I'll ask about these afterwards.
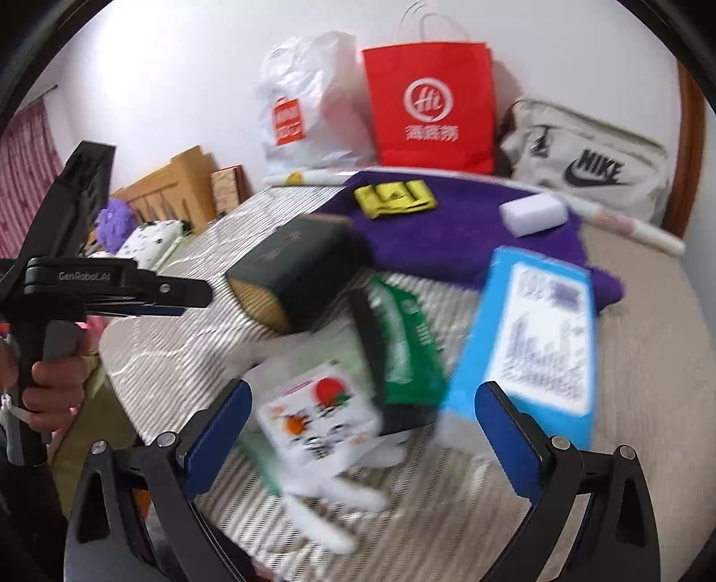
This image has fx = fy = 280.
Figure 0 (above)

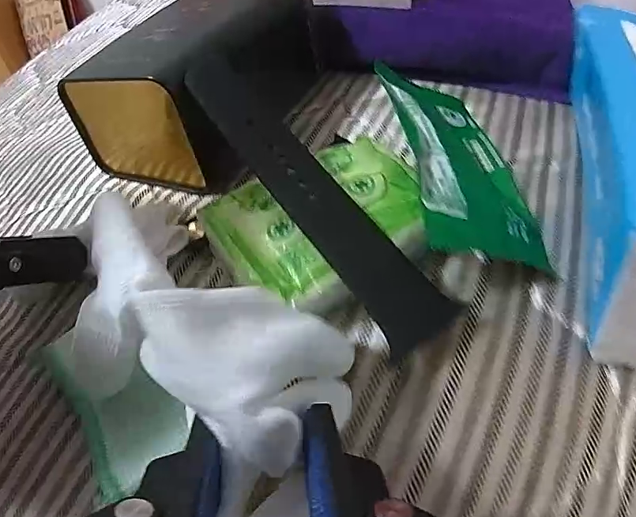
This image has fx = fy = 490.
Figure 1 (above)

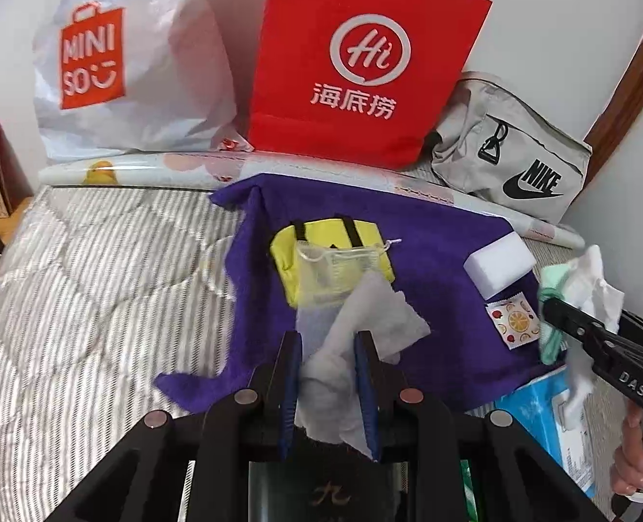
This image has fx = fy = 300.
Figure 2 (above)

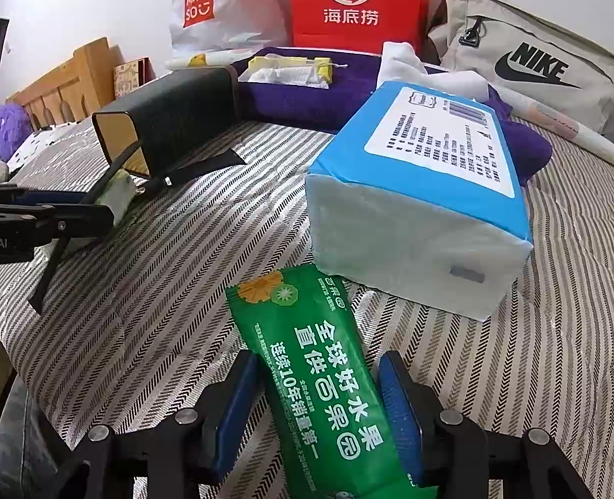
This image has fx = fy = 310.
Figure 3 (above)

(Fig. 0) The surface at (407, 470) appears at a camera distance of 0.155 metres.
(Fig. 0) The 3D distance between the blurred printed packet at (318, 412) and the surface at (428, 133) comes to 0.489 metres.
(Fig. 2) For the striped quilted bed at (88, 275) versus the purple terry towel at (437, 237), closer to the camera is the striped quilted bed.
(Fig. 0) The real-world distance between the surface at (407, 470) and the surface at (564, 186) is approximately 0.462 metres.
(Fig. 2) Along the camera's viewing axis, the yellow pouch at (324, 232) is 0.258 metres out.
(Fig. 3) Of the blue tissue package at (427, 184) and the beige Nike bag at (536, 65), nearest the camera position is the blue tissue package.
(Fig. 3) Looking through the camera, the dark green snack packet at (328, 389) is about 0.104 metres away.
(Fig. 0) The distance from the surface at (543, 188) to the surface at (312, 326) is 0.418 metres.
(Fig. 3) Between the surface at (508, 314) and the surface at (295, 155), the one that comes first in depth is the surface at (508, 314).
